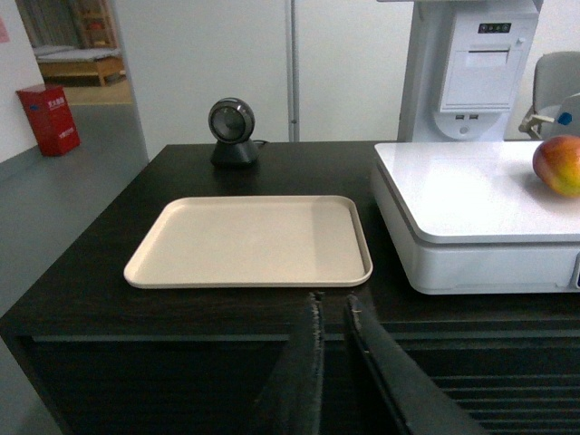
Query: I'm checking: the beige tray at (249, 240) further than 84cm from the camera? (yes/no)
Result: no
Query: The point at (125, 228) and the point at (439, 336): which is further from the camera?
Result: the point at (125, 228)
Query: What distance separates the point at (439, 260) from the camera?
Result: 37cm
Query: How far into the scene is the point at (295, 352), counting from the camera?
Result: 8cm
